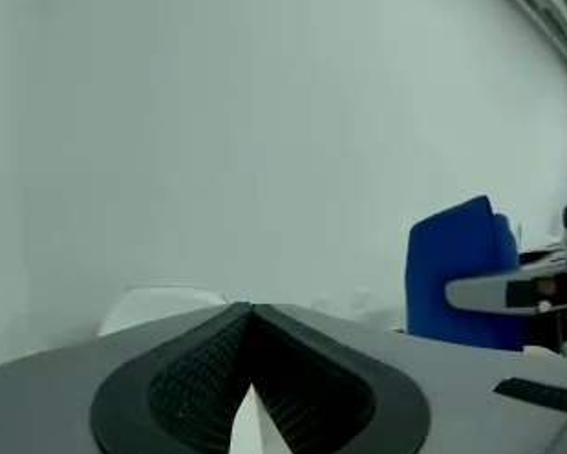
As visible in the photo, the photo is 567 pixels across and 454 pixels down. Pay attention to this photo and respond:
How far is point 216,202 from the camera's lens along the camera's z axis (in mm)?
1070

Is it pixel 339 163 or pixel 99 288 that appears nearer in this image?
pixel 99 288

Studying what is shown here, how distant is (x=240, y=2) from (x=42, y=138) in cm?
92.6

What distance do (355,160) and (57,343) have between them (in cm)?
159.7

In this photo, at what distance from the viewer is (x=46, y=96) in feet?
2.226

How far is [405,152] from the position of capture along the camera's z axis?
139.8 cm

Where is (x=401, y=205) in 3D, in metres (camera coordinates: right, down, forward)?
(0.646, -0.100, 1.487)

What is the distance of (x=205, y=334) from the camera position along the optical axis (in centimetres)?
8.6

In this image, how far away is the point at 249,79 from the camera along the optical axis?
3.178ft

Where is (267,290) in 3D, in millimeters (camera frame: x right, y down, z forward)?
(-69, 293, 1294)

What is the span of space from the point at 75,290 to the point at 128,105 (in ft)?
2.529

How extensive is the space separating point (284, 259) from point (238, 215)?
0.310 m

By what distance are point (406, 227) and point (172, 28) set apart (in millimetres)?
1527

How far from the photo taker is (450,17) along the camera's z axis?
1314 millimetres

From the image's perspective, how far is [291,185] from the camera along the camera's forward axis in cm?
118.3

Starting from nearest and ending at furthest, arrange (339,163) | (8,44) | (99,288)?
(8,44), (99,288), (339,163)

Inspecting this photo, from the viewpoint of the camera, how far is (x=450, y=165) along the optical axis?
5.200 ft

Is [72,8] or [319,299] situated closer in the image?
[72,8]

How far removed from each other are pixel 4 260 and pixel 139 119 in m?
0.776

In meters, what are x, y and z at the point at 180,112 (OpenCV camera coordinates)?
(-0.377, -0.414, 0.903)

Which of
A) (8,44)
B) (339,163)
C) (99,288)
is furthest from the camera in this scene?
(339,163)

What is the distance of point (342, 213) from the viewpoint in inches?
52.66
